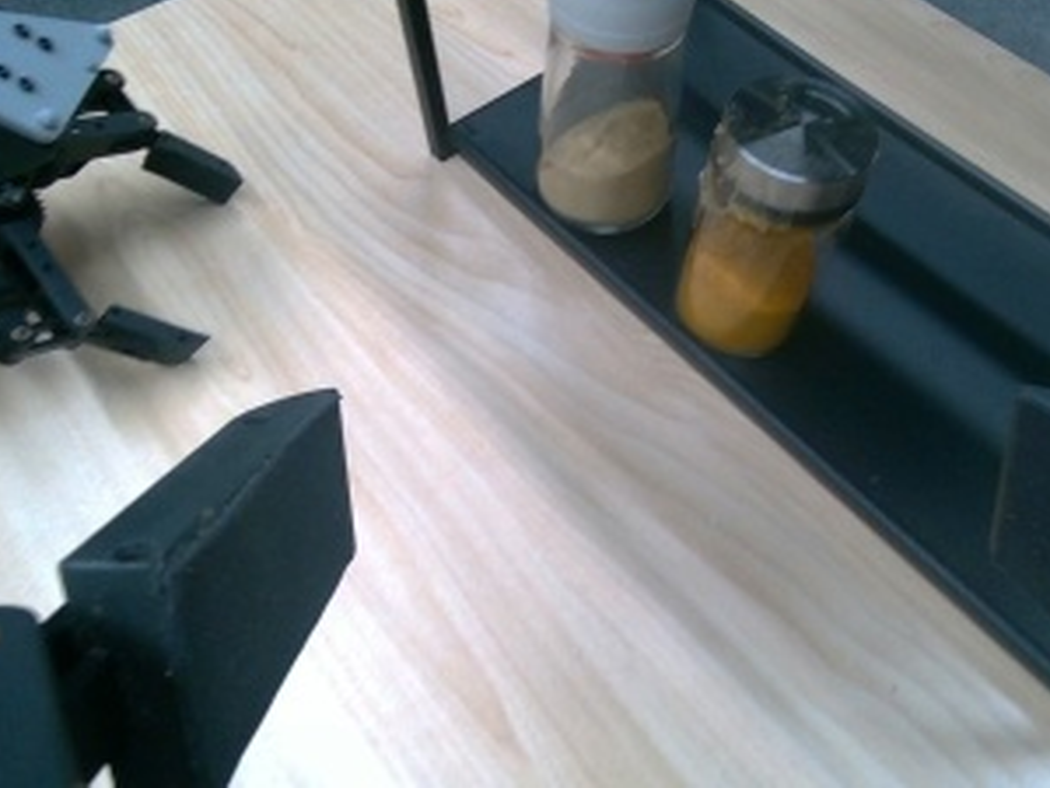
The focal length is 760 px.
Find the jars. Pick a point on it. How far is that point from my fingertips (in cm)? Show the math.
Where the fingertips would meet: at (657, 412), depth ≈ 11.2 cm
Jars: at (617, 92), depth ≈ 31.9 cm
Ahead = object depth − fingertip depth = 31.9 − 11.2 = 20.7 cm
Right of the fingertips ≈ 0.0 cm
Down from the fingertips ≈ -12.2 cm
Straight-line distance = √(ahead² + right² + down²) = √(20.7² + 0.0² + (-12.2)²) = 24.0 cm
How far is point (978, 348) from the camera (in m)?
0.360
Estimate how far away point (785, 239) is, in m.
0.289
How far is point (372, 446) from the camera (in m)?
0.332
